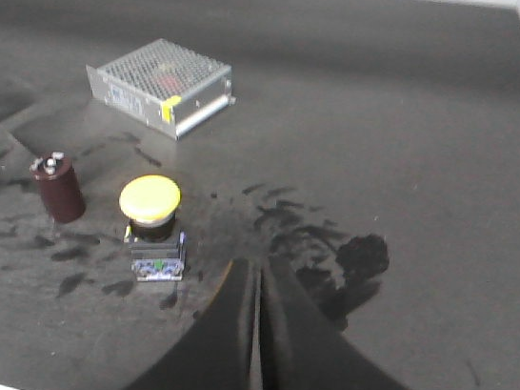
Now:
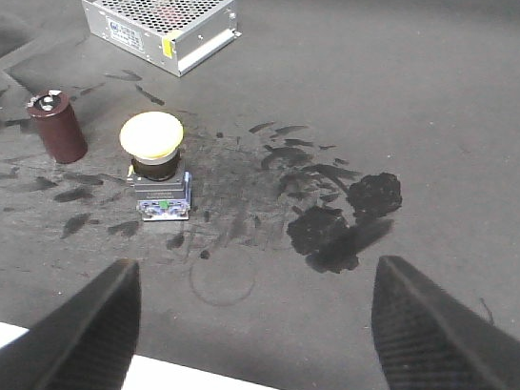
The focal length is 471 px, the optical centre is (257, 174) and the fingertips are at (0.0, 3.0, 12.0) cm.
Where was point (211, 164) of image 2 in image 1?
[205, 224]
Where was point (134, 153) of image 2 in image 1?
[133, 215]
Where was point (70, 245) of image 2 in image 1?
[64, 304]
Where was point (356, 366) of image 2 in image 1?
out of view
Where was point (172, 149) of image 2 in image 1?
[169, 211]
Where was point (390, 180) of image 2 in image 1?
[378, 242]
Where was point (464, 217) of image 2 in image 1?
[449, 280]
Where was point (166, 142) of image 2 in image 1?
[162, 204]
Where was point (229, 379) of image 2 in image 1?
out of view
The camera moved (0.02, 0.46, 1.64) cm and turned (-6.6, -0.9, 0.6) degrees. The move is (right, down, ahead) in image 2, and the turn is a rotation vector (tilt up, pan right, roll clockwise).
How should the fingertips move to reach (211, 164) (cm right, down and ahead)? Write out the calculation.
In image 1: (205, 224)
Lens distortion: small
Corrected for the turn = (205, 224) rotated by (6.6, 0.9, -0.6) degrees = (213, 170)
Disparity in y = 170 - 164 = 6 px, too small to triangulate
Depth by eye ≈ 37.8 cm
Right of the camera = (x - centre x) · depth / focal length = (211 - 257) · 37.8 / 471 = -3.7 cm
Down from the camera = (y - centre y) · depth / focal length = (164 - 174) · 37.8 / 471 = -0.8 cm
Offset = (right, down, depth) - fingertips = (-3.7, -0.8, 37.8) - (0.0, 3.0, 12.0) = (-3.7, -3.8, 25.8) cm
Between the fingers? no
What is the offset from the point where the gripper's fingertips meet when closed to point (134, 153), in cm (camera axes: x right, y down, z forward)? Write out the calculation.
In image 1: (133, 215)
Lens distortion: small
Corrected for the turn = (133, 215) rotated by (6.6, 0.9, -0.6) degrees = (141, 162)
Disparity in y = 162 - 153 = 9 px, too small to triangulate
Depth by eye ≈ 28.7 cm
Right of the camera = (x - centre x) · depth / focal length = (134 - 257) · 28.7 / 471 = -7.5 cm
Down from the camera = (y - centre y) · depth / focal length = (153 - 174) · 28.7 / 471 = -1.3 cm
Offset = (right, down, depth) - fingertips = (-7.5, -1.3, 28.7) - (0.0, 3.0, 12.0) = (-7.5, -4.3, 16.7) cm
Between the fingers? no
